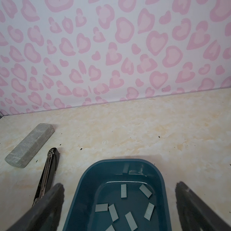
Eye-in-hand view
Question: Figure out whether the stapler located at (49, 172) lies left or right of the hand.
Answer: Left

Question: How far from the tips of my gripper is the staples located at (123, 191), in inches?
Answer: 8.5 inches

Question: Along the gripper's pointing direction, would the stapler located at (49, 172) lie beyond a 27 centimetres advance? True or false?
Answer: False

